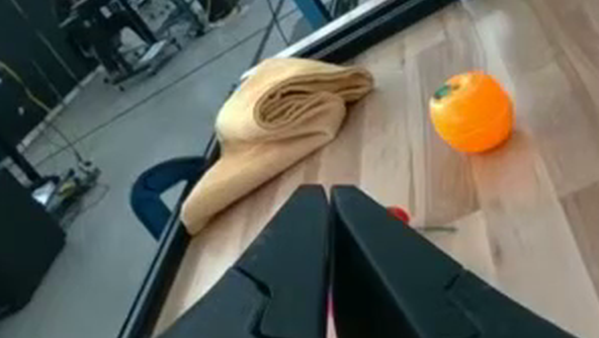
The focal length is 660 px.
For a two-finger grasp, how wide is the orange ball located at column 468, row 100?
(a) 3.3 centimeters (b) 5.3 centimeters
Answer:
b
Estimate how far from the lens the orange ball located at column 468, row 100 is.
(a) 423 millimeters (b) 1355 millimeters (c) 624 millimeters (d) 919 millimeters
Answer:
a
